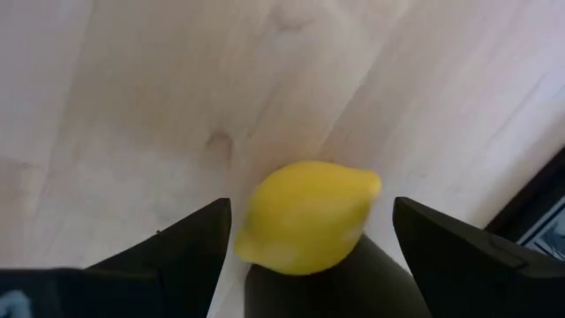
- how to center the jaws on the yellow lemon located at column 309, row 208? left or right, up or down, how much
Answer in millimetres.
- Left: 2 mm / up: 5 mm.
